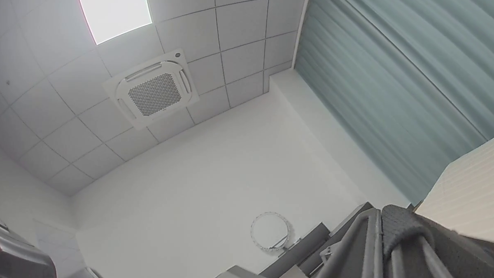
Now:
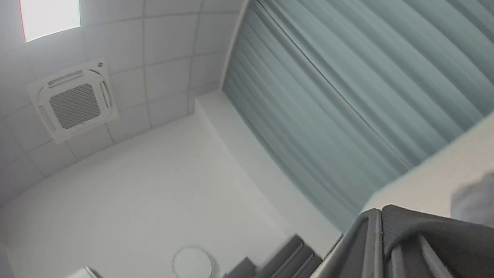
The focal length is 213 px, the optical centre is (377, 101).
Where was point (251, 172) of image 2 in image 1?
[326, 143]
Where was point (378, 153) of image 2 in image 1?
[452, 122]
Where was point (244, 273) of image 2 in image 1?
[318, 238]
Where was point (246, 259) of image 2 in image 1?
[321, 224]
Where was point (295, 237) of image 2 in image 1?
[366, 204]
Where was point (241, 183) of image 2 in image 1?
[316, 153]
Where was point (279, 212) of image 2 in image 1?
[352, 180]
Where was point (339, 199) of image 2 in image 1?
[410, 168]
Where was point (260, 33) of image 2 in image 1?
[329, 10]
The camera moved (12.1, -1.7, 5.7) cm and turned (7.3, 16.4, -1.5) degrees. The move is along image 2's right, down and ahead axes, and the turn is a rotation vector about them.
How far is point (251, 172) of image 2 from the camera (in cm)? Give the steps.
Same point in image 1: (326, 143)
Lens distortion: too large to triangulate
Depth by eye ≈ 246.3 cm
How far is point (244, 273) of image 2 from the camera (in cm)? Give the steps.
Same point in image 1: (318, 238)
Lens distortion: too large to triangulate
Depth by eye ≈ 165.4 cm
